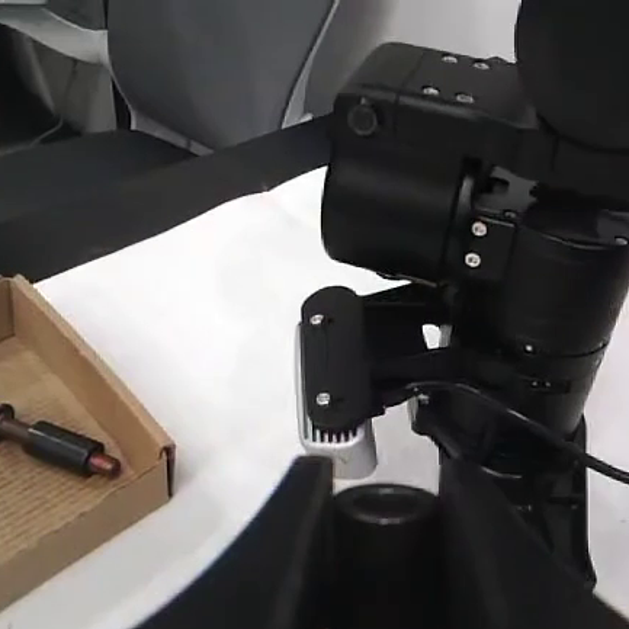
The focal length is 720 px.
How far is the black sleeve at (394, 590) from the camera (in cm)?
10.4
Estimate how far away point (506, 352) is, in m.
0.243
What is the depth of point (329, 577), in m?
0.107
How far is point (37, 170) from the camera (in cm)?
105.5
